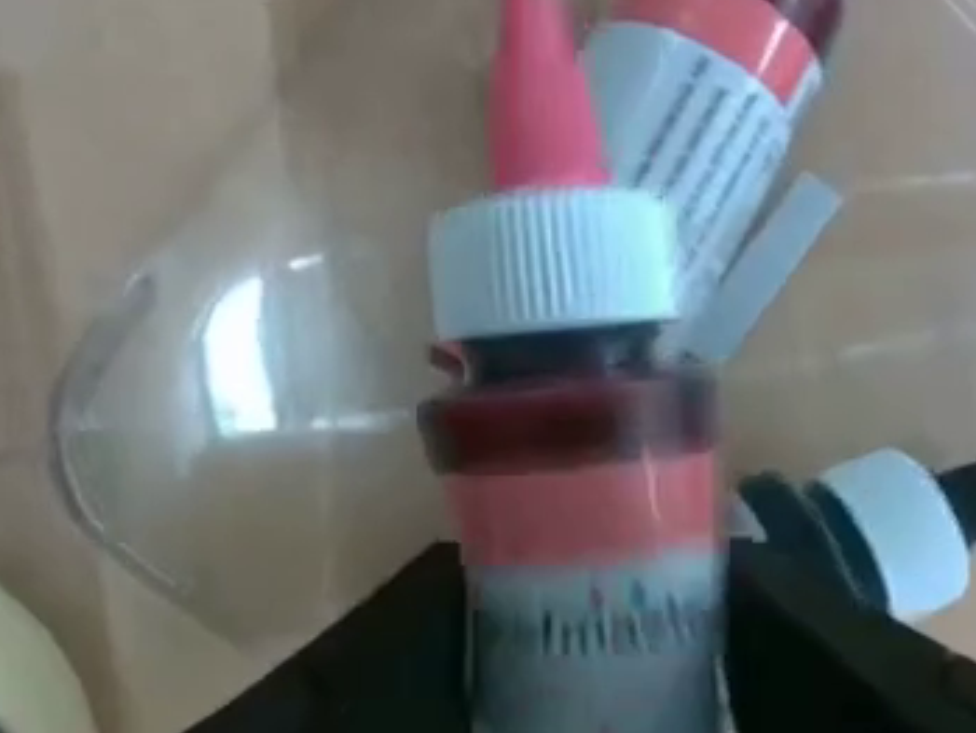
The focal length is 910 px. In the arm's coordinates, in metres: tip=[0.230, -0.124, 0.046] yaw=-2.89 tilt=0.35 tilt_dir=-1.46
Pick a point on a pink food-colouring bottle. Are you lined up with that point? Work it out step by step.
Pink food-colouring bottle: at (569, 437)
Going straight down, the gripper lands at: (614, 590)
Error right in the picture ≈ -0.008 m
Error up in the picture ≈ 0.018 m
Picture right, in the arm's axes = (cos(yaw), sin(yaw)) = (cos(-2.89), sin(-2.89)) = (-0.969, -0.249)
Picture up, in the arm's axes = (-sin(yaw), cos(yaw)) = (0.249, -0.969)
Move = error right × picture right + error up × picture up = -0.008 × (-0.969, -0.249) + 0.018 × (0.249, -0.969) = (0.012, -0.015) m
Goal = tip + move = (0.230, -0.124) + (0.012, -0.015) = (0.242, -0.139) m
Length of the move = √(0.012² + (-0.015)²) = 0.019 m
Lined up (within 0.02 m)? 0.019 < 0.02, so yes
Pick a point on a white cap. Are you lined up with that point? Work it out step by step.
White cap: at (885, 488)
Going straight down, the gripper lands at: (614, 590)
Error right in the picture ≈ 0.045 m
Error up in the picture ≈ 0.010 m
Picture right, in the arm's axes = (cos(yaw), sin(yaw)) = (cos(-2.89), sin(-2.89)) = (-0.969, -0.249)
Picture up, in the arm's axes = (-sin(yaw), cos(yaw)) = (0.249, -0.969)
Move = error right × picture right + error up × picture up = 0.045 × (-0.969, -0.249) + 0.010 × (0.249, -0.969) = (-0.041, -0.021) m
Goal = tip + move = (0.230, -0.124) + (-0.041, -0.021) = (0.189, -0.145) m
Length of the move = √((-0.041)² + (-0.021)²) = 0.046 m
Lined up (within 0.02 m)? 0.046 ≥ 0.02, so no
